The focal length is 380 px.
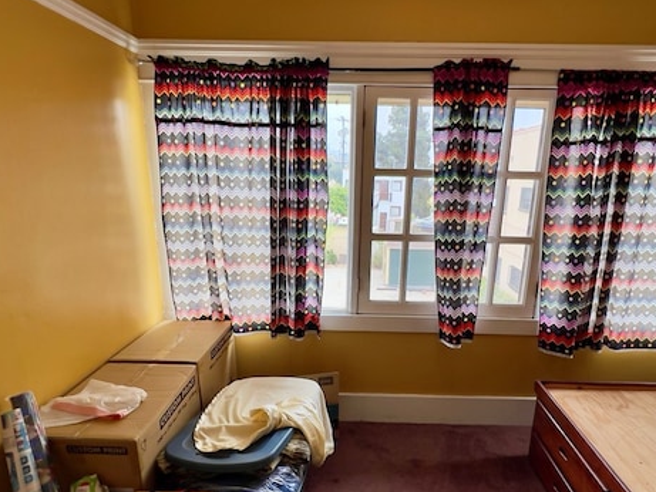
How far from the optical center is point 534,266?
78.7 inches

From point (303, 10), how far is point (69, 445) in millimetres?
1999

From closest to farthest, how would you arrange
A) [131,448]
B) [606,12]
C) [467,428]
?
[131,448]
[606,12]
[467,428]

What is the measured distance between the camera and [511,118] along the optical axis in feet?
6.23

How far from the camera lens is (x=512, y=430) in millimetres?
2083

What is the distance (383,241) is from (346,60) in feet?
2.99

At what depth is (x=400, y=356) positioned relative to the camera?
2124 mm

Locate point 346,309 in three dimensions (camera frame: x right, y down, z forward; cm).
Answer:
(11, 37, 215)

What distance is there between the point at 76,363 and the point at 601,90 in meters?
2.55

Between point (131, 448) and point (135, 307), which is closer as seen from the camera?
point (131, 448)

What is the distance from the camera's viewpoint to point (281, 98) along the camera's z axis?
1.88 m

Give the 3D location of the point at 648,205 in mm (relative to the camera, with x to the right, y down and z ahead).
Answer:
(1598, -198, 1812)

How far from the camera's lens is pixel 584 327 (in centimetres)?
192

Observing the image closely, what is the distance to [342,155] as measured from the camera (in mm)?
2016

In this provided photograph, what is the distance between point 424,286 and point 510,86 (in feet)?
3.59

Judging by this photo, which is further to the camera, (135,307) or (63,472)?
(135,307)

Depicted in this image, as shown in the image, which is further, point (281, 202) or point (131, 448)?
point (281, 202)

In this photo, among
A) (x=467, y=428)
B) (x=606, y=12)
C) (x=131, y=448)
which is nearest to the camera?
(x=131, y=448)

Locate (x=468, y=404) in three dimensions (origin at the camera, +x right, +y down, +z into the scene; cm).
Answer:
(83, 93, 212)

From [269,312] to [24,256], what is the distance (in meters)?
1.08

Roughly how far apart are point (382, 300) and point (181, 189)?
121 centimetres

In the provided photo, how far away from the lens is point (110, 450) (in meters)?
1.20

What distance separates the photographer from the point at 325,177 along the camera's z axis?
1922 millimetres
